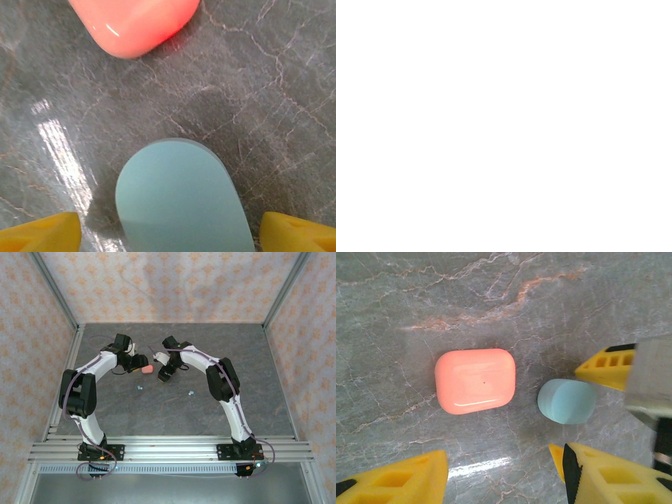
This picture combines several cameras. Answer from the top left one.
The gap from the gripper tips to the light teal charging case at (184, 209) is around 0.9 inches.
